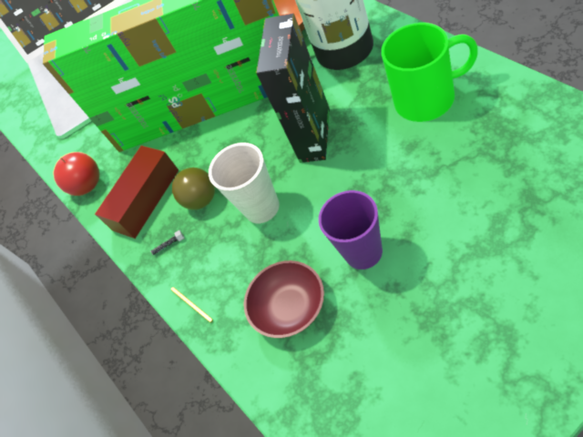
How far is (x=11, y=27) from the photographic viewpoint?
3.644 ft

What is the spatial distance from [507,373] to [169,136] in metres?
0.58

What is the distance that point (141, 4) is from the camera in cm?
79.9

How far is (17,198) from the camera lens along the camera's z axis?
6.673ft

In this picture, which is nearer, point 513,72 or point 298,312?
point 298,312

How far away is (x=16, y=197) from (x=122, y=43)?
1433mm

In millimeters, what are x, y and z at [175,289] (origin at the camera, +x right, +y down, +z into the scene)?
(-146, 89, 778)

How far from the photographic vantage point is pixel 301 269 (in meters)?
0.72

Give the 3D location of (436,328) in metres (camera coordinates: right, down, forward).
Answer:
(0.154, 0.116, 0.655)

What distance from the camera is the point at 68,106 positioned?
3.368ft

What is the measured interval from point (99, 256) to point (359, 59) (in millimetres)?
1167

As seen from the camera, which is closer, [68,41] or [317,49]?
[68,41]

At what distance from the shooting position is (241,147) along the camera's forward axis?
0.75 meters

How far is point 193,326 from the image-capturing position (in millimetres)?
746

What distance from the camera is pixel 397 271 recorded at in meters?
0.70

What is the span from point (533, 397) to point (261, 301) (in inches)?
12.08

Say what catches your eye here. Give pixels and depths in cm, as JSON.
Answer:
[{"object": "block", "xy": [138, 191], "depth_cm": 83.0}, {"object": "mug", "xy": [429, 81], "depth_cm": 74.5}]

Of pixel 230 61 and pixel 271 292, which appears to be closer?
pixel 271 292
